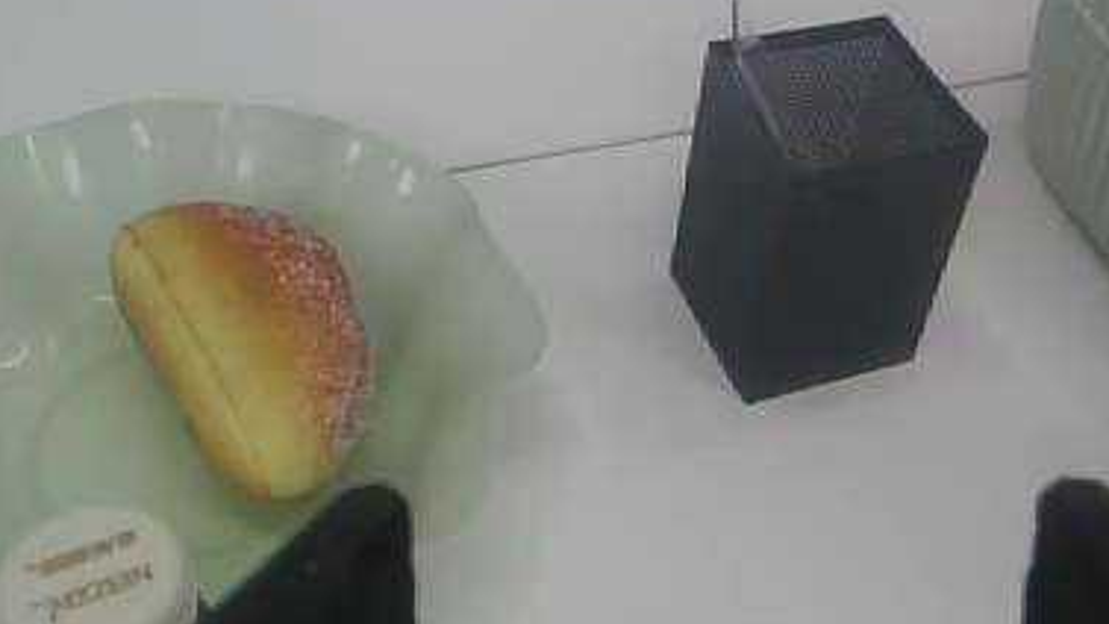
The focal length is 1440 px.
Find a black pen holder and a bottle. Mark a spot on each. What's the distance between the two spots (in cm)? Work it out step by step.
Black pen holder: at (833, 157), depth ~ 44.7 cm
Bottle: at (95, 593), depth ~ 25.0 cm
Gap in the image plane ~ 16.6 cm
Depth gap = 44.7 - 25.0 = 19.7 cm
Total distance = sqrt(gap in the image plane**2 + depth gap**2) = sqrt(16.6**2 + 19.7**2) = 25.8 cm
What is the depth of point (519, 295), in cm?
46.3
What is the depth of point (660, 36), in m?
0.669
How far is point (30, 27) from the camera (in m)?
0.613
